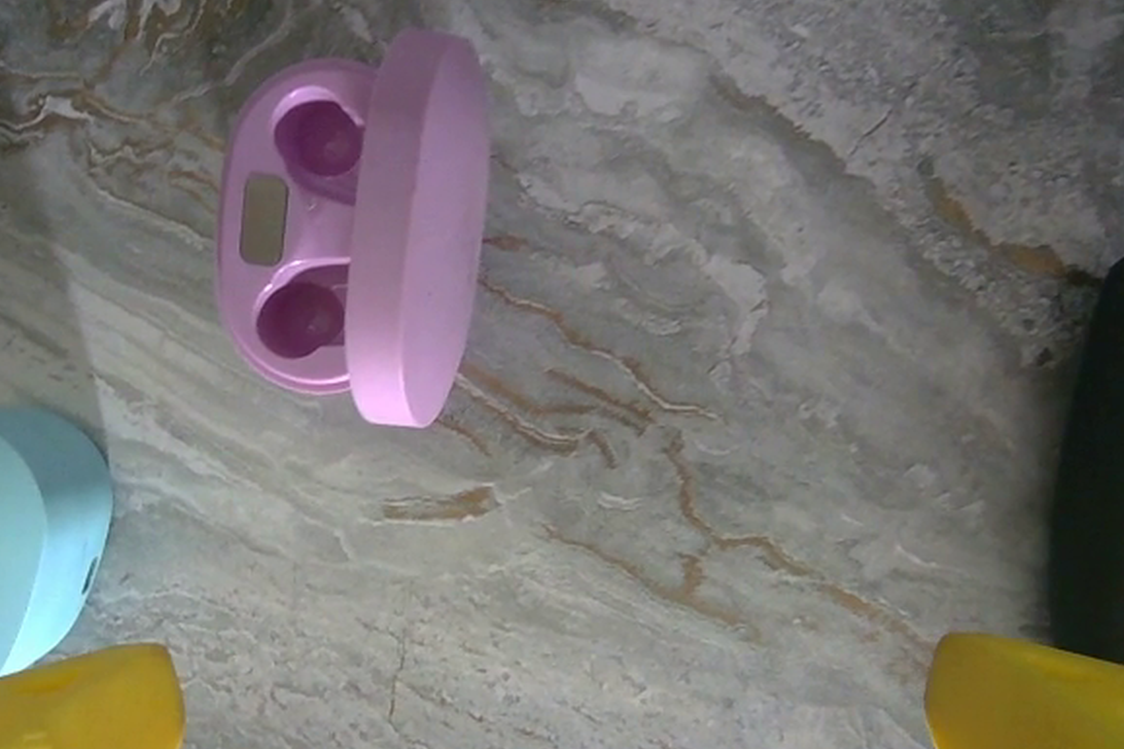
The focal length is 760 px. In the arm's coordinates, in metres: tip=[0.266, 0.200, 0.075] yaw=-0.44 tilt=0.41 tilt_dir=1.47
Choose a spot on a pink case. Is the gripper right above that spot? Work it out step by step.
Pink case: at (321, 271)
Where the gripper would land: (596, 548)
Offset right in the picture ≈ -0.048 m
Offset up in the picture ≈ 0.056 m
Picture right, in the arm's axes = (cos(yaw), sin(yaw)) = (cos(-0.44), sin(-0.44)) = (0.905, -0.426)
Picture up, in the arm's axes = (-sin(yaw), cos(yaw)) = (0.426, 0.905)
Move = offset right × picture right + offset up × picture up = -0.048 × (0.905, -0.426) + 0.056 × (0.426, 0.905) = (-0.020, 0.071) m
New position = tip + move = (0.266, 0.200) + (-0.020, 0.071) = (0.246, 0.271) m
Length of the move = √((-0.020)² + 0.071²) = 0.074 m
Lined up (within 0.02 m)? 0.074 ≥ 0.02, so no
